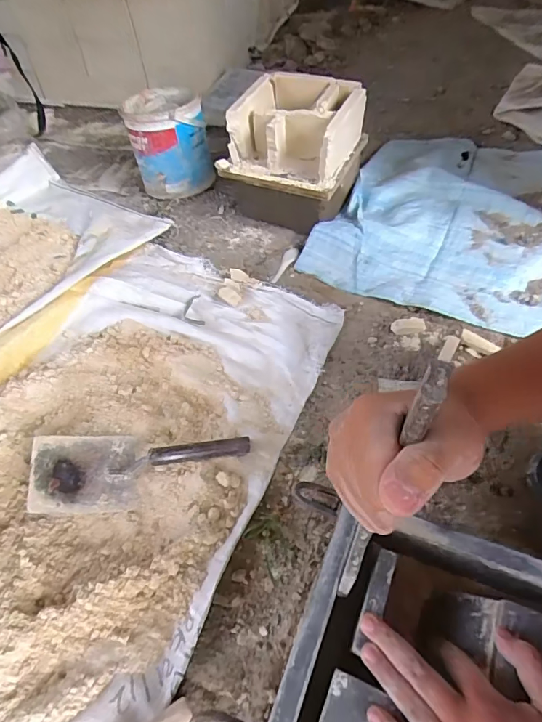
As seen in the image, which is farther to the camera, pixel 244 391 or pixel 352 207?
pixel 352 207

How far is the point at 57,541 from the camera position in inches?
22.33

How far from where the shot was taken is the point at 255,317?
2.546 feet

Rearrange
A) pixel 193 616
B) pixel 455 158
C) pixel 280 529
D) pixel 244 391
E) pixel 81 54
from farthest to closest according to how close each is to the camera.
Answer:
pixel 81 54 > pixel 455 158 > pixel 244 391 > pixel 280 529 > pixel 193 616

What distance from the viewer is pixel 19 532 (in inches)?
22.22

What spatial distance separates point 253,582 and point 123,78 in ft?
4.62

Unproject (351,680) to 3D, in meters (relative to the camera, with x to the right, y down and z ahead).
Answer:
(0.067, 0.266, 0.369)

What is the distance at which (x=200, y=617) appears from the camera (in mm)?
500

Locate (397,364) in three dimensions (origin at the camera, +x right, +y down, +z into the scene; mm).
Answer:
(206, 7, 724)

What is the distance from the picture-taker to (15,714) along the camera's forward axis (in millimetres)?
449

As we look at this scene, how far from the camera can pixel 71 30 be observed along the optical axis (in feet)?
3.87

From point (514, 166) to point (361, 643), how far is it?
1057mm

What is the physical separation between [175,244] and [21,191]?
0.45 meters

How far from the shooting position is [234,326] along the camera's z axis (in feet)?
2.54

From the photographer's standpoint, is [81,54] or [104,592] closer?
[104,592]

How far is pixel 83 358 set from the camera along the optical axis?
0.72 metres

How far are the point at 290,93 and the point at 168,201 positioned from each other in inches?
13.92

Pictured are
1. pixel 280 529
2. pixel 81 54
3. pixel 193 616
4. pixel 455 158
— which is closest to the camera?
pixel 193 616

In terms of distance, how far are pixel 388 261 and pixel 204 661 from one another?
710 mm

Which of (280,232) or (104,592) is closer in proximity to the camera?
(104,592)

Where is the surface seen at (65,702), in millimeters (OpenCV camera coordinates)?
(-206, 341, 444)

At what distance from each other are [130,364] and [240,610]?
0.40 m

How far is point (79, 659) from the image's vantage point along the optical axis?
0.48 meters
